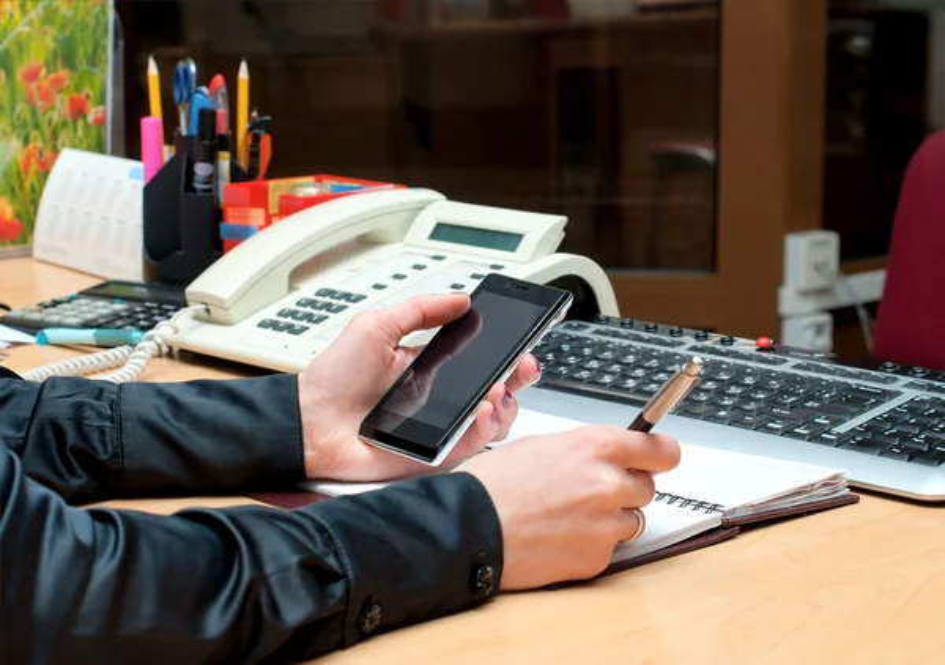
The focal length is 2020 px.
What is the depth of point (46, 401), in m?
1.024
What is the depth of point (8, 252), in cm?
167.4
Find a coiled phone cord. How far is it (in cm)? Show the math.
Location: (117, 356)
Edge pixels: (27, 380), (205, 309)
Size in pixels = √((205 − 27)² + (380 − 309)²) = 192 px
True size ≈ 11.6 cm
Distance from the camera = focal length × true size / size in pixels = 2020 × 11.6 / 192 = 122.0 cm
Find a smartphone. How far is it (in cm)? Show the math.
Location: (462, 367)
Edge pixels: (385, 448), (542, 286)
Size in pixels = √((542 − 385)² + (448 − 286)²) = 226 px
True size ≈ 11.0 cm
Distance from the camera = focal length × true size / size in pixels = 2020 × 11.0 / 226 = 98.3 cm
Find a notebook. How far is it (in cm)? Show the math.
Location: (682, 495)
Edge pixels: (271, 495), (857, 500)
Size in pixels = √((857 − 271)² + (500 − 495)²) = 586 px
True size ≈ 27.5 cm
Distance from the camera = focal length × true size / size in pixels = 2020 × 27.5 / 586 = 94.8 cm
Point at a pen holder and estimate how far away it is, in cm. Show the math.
Location: (180, 219)
Edge pixels: (174, 286), (189, 136)
Size in pixels = √((189 − 174)² + (286 − 136)²) = 151 px
True size ≈ 10.5 cm
Distance from the camera = focal length × true size / size in pixels = 2020 × 10.5 / 151 = 140.5 cm
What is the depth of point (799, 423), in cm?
102.7
